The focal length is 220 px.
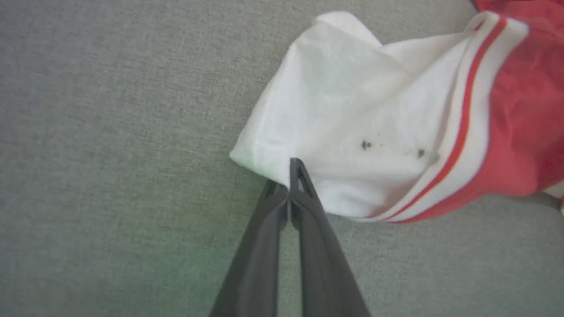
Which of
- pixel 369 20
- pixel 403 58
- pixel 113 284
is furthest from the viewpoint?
pixel 369 20

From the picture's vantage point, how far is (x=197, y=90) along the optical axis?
10.7 centimetres

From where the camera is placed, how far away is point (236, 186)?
0.105m

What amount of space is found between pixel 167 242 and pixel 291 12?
14.1 cm

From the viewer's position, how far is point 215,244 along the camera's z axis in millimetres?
101

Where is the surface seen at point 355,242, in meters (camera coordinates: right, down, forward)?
(0.040, 0.049, 0.114)

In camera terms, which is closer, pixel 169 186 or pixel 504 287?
pixel 169 186

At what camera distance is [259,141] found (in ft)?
0.313

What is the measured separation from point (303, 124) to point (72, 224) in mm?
114

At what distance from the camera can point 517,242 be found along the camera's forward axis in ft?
0.454

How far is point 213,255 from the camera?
0.330ft

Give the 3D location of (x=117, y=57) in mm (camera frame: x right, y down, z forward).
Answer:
(-80, -45, 102)

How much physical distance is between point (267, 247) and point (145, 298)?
0.076m

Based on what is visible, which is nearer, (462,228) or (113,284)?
(113,284)

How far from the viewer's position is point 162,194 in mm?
98

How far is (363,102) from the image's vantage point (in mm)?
108

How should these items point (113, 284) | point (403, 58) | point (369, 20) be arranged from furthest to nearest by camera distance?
point (369, 20)
point (403, 58)
point (113, 284)

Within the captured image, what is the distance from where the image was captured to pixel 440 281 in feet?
0.404

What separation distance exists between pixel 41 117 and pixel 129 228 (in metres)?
0.064

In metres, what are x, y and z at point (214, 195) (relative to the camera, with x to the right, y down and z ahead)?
(-0.032, 0.022, 0.103)

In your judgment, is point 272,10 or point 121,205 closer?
point 121,205

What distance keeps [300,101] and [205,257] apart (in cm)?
8.9

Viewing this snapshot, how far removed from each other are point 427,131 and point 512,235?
0.120m
